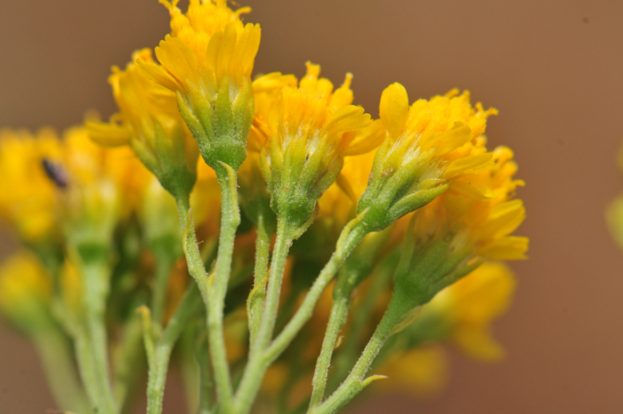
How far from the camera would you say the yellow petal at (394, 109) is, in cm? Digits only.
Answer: 4.8
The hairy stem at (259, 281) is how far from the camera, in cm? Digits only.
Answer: 4.7
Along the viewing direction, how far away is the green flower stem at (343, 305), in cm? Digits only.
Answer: 4.9
